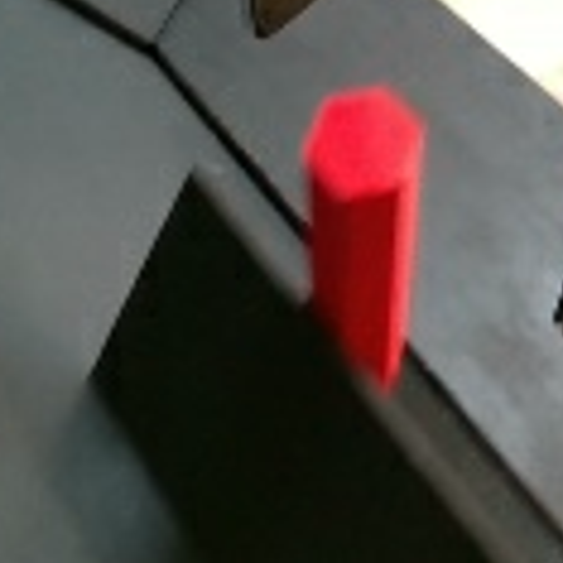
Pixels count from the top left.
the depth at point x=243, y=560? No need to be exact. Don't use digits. Sixteen centimetres.
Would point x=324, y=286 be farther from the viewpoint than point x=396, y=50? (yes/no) No.
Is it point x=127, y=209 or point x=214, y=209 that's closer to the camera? Point x=214, y=209.
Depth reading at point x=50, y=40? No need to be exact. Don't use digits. Thirty-nine centimetres.
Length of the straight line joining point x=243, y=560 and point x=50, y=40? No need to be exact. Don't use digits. Twenty-nine centimetres.
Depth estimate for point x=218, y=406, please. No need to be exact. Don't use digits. Seventeen centimetres.
